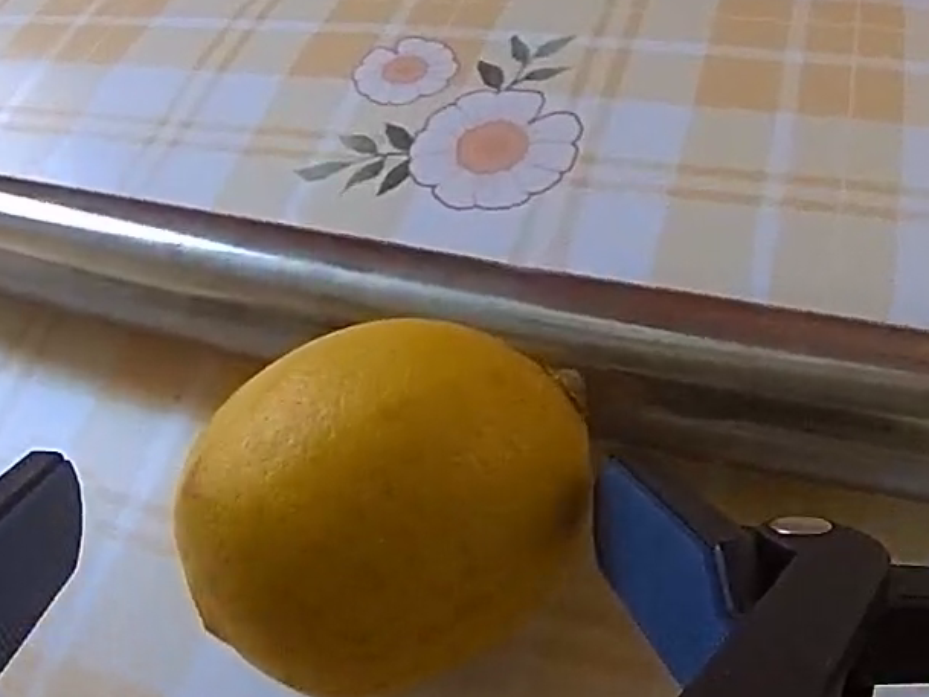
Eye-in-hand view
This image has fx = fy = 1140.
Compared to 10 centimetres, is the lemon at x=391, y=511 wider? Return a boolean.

False

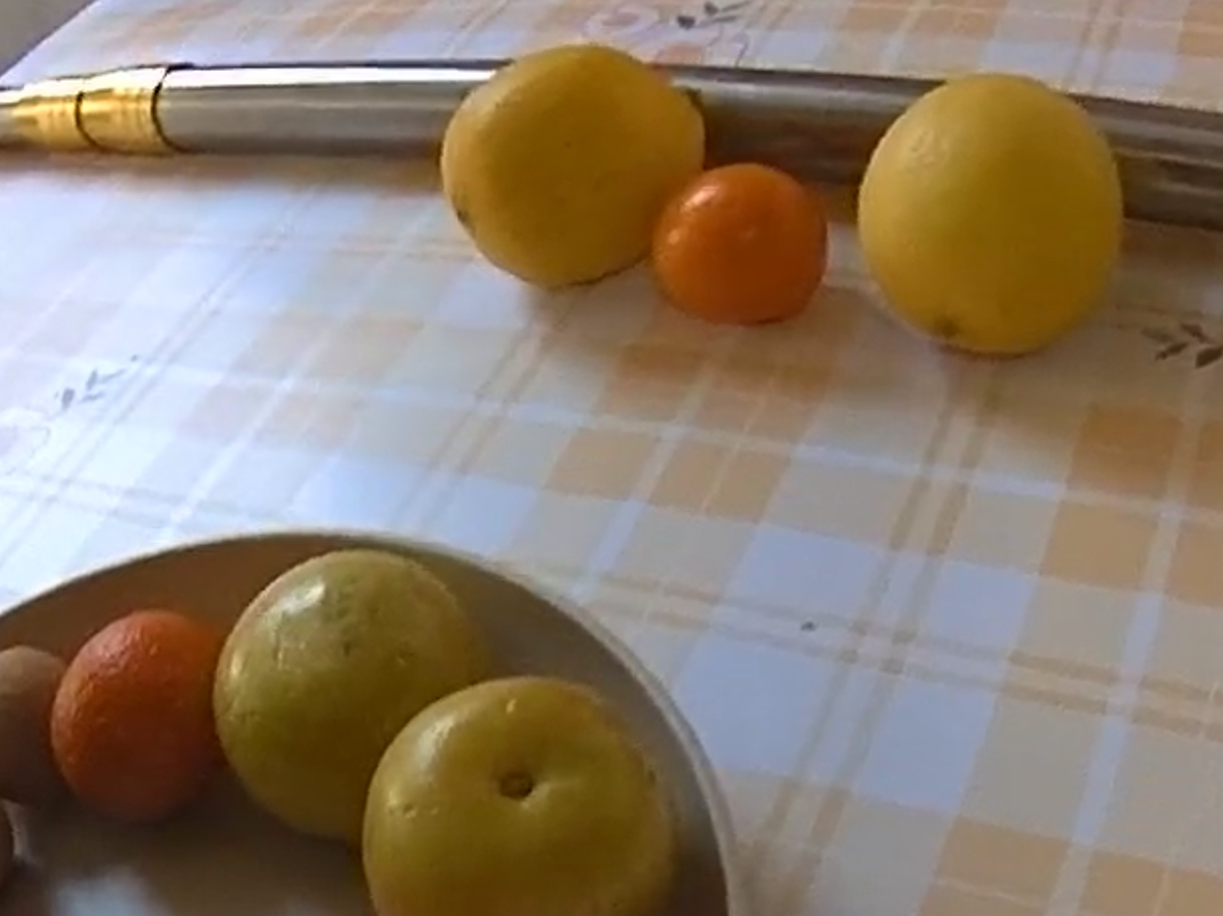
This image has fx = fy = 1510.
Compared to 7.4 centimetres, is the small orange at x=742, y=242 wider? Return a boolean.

False

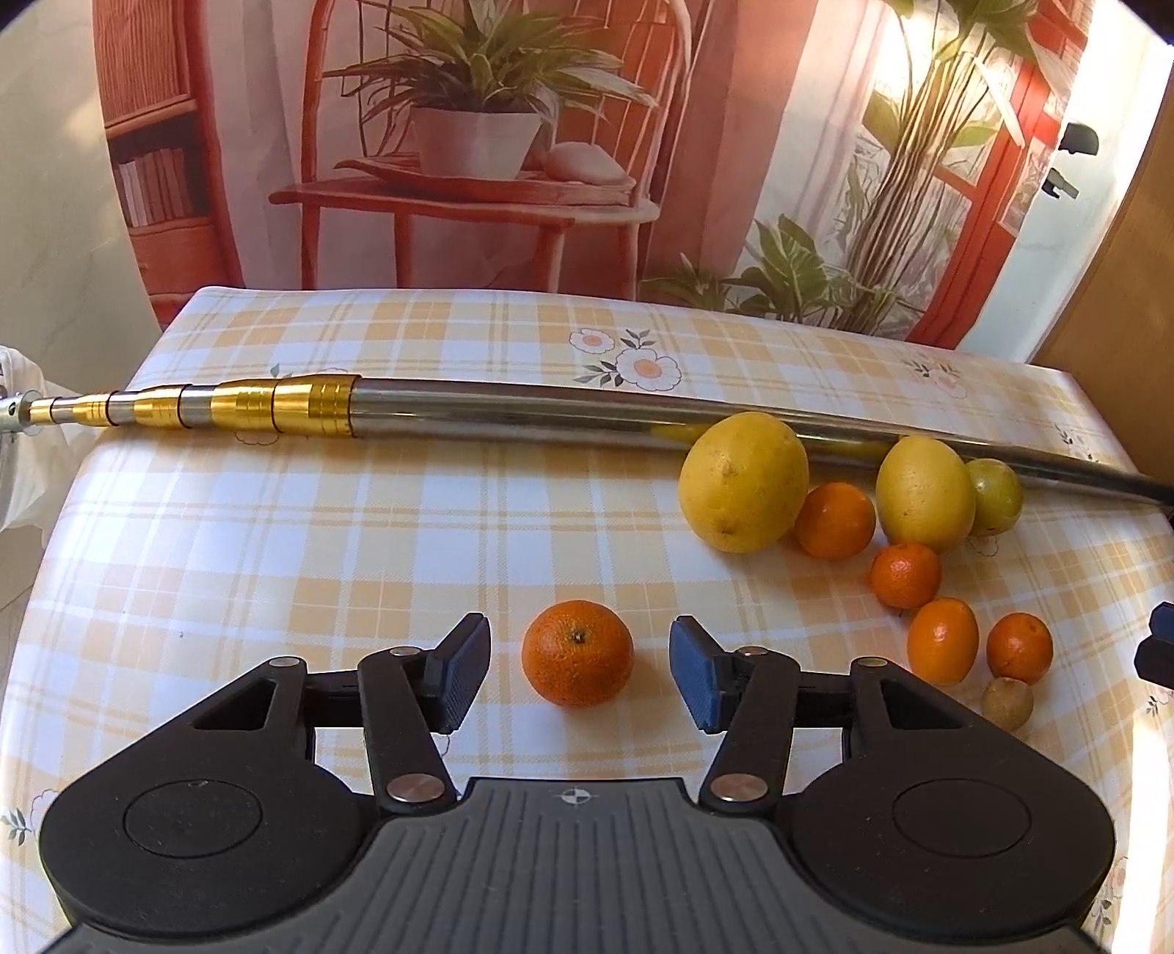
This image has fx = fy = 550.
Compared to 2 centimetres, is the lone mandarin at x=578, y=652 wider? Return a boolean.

True

